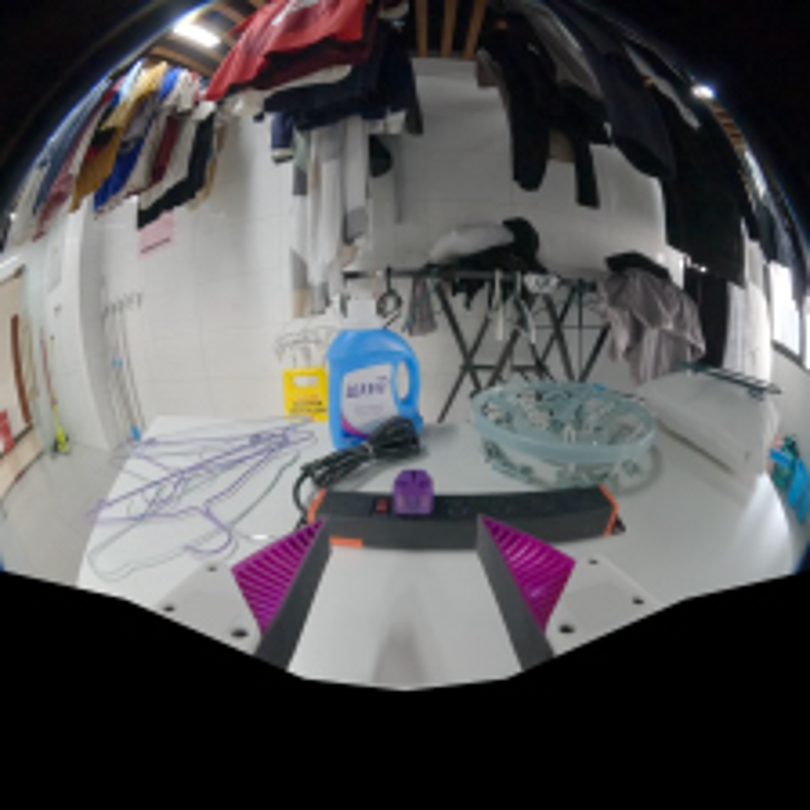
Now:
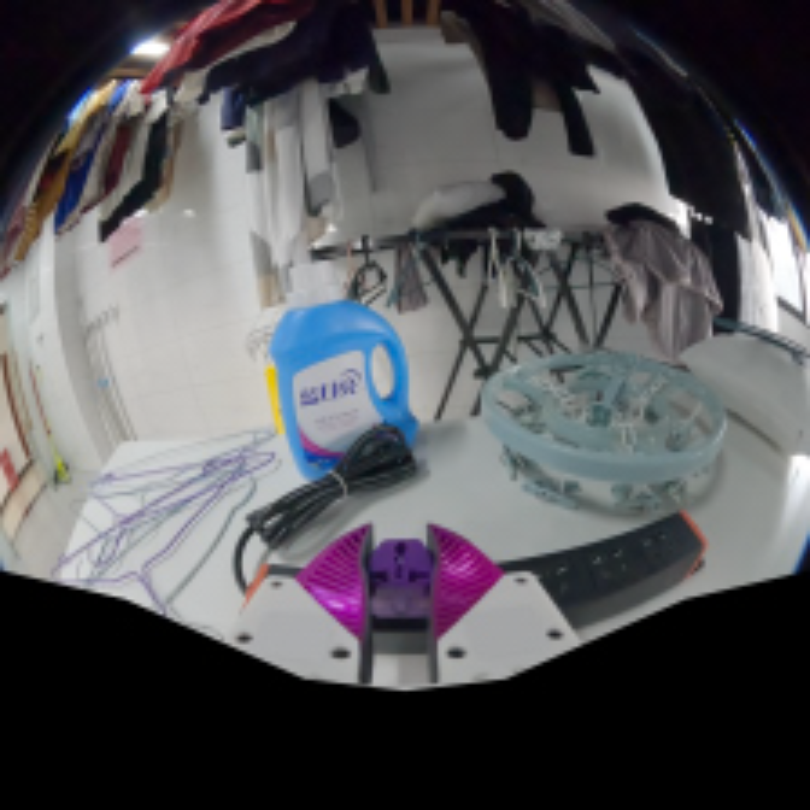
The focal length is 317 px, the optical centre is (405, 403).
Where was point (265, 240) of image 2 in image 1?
[303, 259]
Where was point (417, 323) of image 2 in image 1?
[425, 347]
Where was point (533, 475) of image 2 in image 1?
[500, 460]
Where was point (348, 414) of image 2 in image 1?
[377, 406]
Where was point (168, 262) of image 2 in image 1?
[198, 258]
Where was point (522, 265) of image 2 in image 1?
[521, 304]
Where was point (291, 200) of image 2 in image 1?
[330, 228]
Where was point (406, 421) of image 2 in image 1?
[415, 417]
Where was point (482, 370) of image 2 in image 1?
[477, 391]
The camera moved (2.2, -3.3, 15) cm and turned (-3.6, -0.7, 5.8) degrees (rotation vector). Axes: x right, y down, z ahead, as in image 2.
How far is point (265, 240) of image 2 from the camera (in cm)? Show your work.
In image 1: (303, 259)
Lens distortion: too large to triangulate
Depth by eye ~ 70.3 cm
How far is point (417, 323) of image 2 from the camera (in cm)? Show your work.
In image 1: (425, 347)
Lens distortion: small
Corrected for the turn = (425, 347) rotated by (3.6, 0.7, -5.8) degrees = (422, 324)
Parallax in x = 422 - 417 = 5 px, too small to triangulate
Depth by eye ~ 145.9 cm
